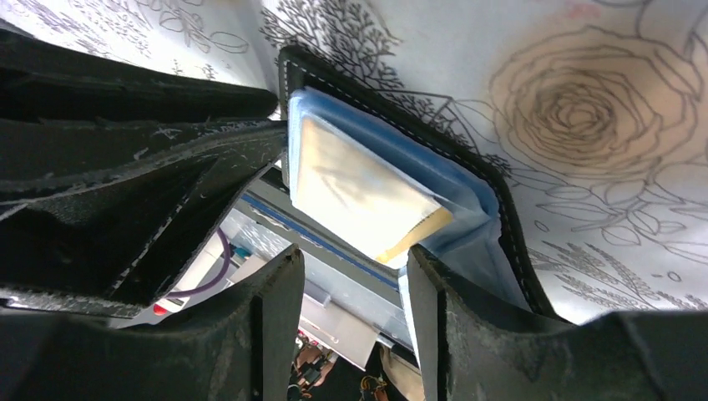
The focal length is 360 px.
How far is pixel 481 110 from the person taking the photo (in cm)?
8.7

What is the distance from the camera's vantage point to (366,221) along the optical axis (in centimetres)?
14.4

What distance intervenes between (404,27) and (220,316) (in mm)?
73

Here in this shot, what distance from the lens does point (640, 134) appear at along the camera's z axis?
6.9 centimetres

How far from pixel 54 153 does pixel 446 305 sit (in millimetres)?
89

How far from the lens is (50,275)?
8.6 centimetres

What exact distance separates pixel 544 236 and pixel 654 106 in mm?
58

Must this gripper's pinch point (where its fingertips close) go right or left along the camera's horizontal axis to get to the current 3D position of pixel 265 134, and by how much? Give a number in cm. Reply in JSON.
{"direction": "left", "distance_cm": 3.0}

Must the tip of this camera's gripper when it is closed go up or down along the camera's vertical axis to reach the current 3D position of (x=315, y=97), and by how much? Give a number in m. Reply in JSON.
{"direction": "up", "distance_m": 0.050}

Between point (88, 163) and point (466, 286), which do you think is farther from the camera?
point (466, 286)

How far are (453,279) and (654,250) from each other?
5.2 cm

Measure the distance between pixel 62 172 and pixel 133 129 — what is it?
0.87 inches

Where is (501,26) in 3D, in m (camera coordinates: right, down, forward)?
(0.027, -0.033, 0.067)

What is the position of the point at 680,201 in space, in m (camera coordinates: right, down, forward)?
(0.069, -0.001, 0.077)

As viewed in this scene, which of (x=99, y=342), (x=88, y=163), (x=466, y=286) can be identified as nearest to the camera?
(x=99, y=342)

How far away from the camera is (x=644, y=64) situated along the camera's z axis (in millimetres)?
59

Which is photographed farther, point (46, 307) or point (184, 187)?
point (184, 187)

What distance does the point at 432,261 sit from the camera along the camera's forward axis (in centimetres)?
11.7

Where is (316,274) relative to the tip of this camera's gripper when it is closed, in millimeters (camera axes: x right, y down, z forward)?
(-48, 66, 286)

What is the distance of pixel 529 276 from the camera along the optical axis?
11.1cm

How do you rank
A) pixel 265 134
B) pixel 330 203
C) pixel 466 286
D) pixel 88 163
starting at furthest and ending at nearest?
pixel 330 203 → pixel 265 134 → pixel 466 286 → pixel 88 163

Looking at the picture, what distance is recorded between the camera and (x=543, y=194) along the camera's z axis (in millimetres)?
98

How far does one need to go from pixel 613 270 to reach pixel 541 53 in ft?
0.254

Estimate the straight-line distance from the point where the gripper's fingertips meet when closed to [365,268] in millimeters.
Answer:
122

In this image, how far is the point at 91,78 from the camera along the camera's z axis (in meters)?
0.091

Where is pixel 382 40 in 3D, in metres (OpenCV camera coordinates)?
(0.006, -0.039, 0.086)
